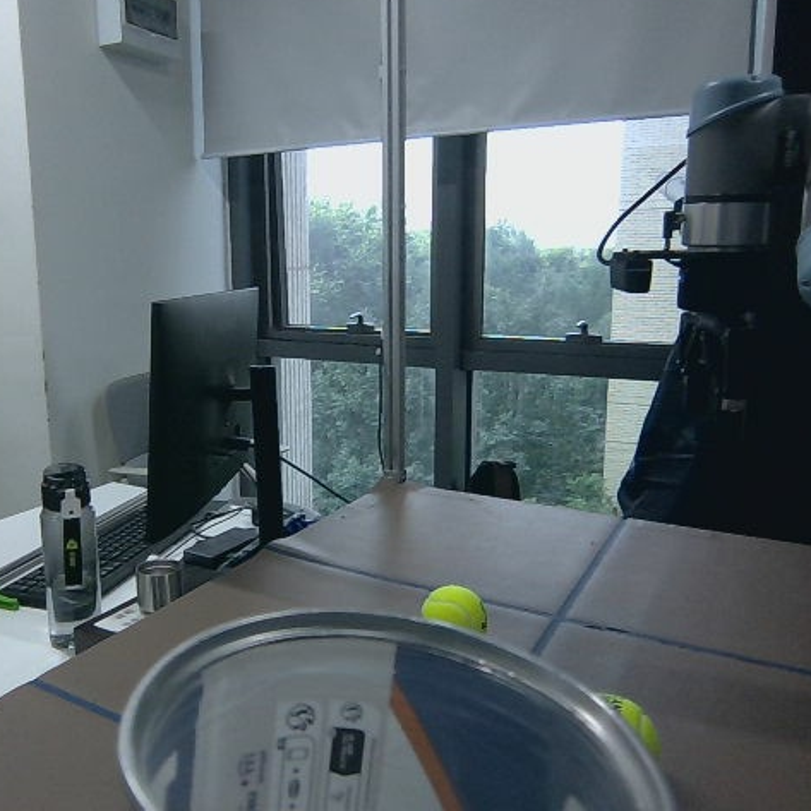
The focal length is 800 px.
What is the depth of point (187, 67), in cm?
279.5
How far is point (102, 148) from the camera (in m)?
2.487
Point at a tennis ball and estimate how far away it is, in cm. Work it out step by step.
Position in the image: (451, 604)
Opposite edges: (427, 598), (485, 612)
Size in pixels = √((485 − 427)² + (612 − 598)²) = 60 px
Real size ≈ 5.9 cm
Distance from the camera = focal length × real size ÷ size in pixels = 800 × 5.9 ÷ 60 = 78.7 cm
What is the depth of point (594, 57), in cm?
226.3
